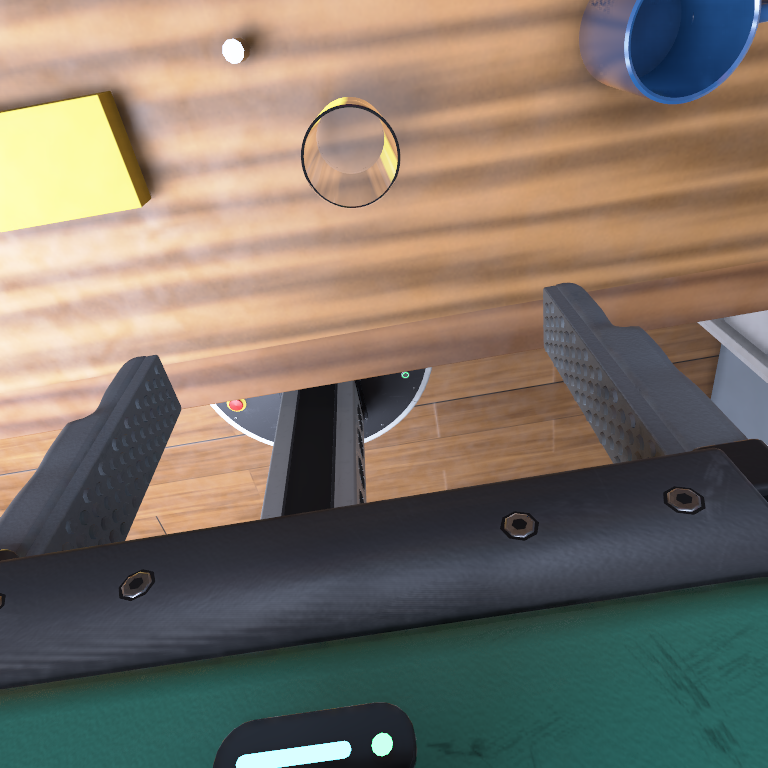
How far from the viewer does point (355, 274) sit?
53.7cm

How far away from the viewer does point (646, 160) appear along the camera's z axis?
494 mm

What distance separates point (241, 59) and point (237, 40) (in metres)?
0.012

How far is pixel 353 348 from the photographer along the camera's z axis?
582 millimetres

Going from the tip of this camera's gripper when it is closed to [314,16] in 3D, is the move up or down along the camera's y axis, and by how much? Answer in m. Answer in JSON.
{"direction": "up", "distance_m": 0.268}

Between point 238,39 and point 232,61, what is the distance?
0.018m

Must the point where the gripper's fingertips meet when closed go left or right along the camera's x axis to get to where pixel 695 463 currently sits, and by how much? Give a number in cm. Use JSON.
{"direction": "right", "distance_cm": 5.1}

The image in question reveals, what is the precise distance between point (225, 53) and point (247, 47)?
23mm

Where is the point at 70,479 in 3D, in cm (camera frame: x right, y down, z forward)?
(-6.6, 2.0, 11.7)

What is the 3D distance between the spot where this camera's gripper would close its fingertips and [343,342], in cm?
41.5

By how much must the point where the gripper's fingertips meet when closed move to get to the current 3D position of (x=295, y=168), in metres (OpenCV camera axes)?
(-0.067, -0.175, 0.317)

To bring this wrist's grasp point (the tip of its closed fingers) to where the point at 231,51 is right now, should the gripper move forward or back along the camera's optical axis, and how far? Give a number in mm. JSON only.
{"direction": "forward", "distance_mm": 244}

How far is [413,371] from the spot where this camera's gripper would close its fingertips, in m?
1.184

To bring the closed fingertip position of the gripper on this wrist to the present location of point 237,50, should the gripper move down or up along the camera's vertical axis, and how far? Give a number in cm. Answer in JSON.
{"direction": "up", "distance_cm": 23.3}

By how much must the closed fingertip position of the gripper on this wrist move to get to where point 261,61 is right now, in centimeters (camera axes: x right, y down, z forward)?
(-8.7, -24.2, 27.3)

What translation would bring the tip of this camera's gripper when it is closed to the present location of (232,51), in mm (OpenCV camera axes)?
(-102, -233, 244)

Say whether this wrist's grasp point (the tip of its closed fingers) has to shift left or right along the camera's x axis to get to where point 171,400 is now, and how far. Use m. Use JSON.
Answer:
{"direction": "left", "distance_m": 0.054}

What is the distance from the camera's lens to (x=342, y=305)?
55.4 cm

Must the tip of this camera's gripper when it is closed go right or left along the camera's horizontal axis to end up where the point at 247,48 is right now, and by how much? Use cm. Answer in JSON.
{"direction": "left", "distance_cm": 9.4}

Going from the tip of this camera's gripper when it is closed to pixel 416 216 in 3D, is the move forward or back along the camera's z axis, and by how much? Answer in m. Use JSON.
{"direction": "forward", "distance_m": 0.346}
